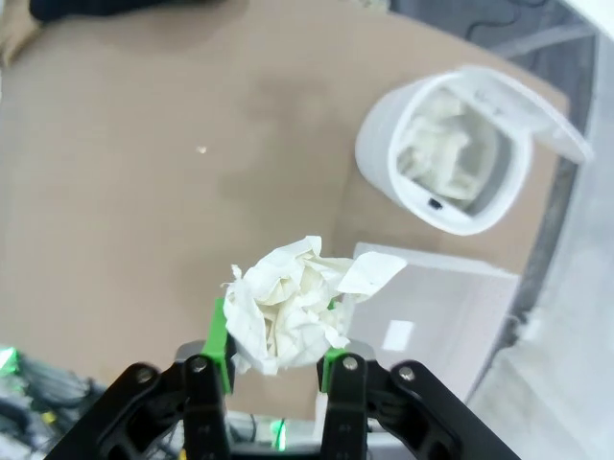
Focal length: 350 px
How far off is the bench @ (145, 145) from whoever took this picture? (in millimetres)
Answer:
374 mm
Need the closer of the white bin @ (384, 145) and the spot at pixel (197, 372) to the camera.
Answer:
the spot at pixel (197, 372)
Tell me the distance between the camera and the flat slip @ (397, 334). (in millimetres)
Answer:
473 mm
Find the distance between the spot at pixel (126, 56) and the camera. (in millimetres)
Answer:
338 mm
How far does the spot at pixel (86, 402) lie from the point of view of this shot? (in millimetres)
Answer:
646 mm
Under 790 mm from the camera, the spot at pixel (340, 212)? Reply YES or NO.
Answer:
YES
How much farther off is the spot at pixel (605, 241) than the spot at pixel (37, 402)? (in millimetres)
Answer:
489 mm
